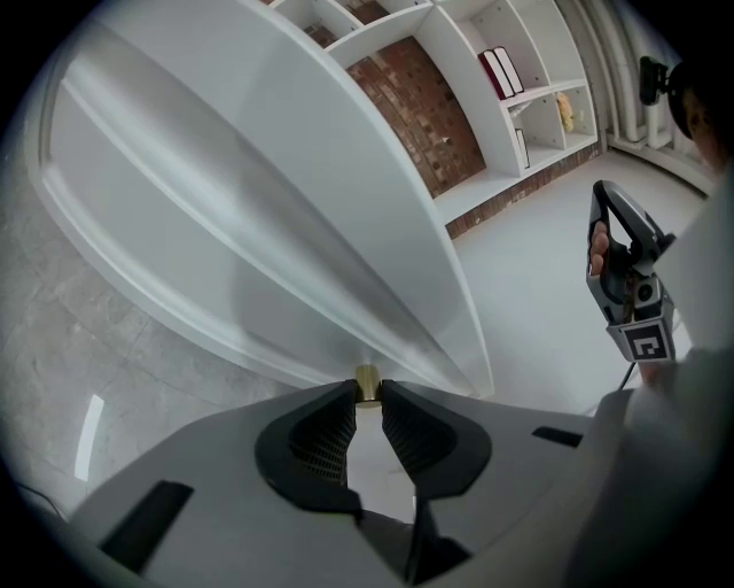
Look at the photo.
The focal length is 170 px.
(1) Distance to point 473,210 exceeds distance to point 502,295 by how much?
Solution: ~241 millimeters
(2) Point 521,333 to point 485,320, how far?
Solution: ~153 millimeters
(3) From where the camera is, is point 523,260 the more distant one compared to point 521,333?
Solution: yes
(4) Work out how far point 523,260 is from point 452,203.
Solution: ~437 millimeters
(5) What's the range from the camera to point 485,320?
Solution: ~643 millimeters
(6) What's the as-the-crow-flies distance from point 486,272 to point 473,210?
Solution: ~422 millimeters
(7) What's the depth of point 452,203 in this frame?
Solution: ~670 millimeters
